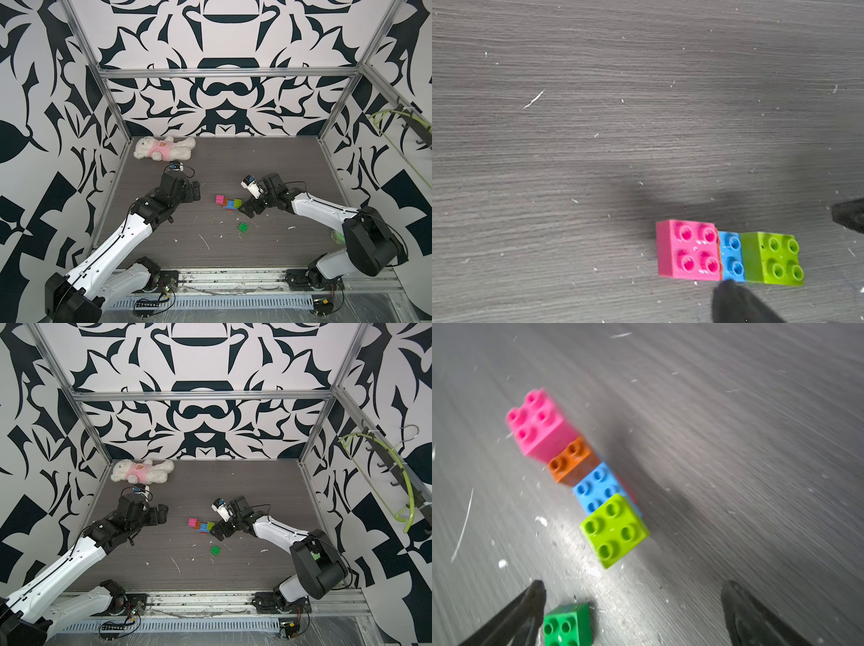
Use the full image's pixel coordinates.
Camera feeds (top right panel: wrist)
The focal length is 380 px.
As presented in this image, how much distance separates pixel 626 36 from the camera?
37.4 cm

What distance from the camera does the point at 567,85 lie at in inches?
12.98

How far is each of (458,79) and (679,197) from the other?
21.2cm

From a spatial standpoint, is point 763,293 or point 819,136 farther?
point 819,136

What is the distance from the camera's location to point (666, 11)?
40.6 cm

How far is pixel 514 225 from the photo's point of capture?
281mm

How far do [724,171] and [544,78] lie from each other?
18.4 centimetres

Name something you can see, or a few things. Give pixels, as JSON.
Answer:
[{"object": "chain", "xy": [730, 257]}]

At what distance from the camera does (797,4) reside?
50.4 cm

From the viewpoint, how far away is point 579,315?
29.4 centimetres

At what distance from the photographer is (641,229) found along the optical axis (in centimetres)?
33.4

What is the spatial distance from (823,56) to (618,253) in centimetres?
33.5

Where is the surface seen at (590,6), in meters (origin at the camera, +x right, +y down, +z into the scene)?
(-0.056, -0.145, 0.362)

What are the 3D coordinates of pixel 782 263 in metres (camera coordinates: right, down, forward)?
(0.087, 0.063, 0.318)

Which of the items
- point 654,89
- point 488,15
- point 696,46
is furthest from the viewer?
point 696,46

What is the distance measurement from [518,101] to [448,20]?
93 millimetres

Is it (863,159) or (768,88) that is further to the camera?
(863,159)

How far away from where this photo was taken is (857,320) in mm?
414
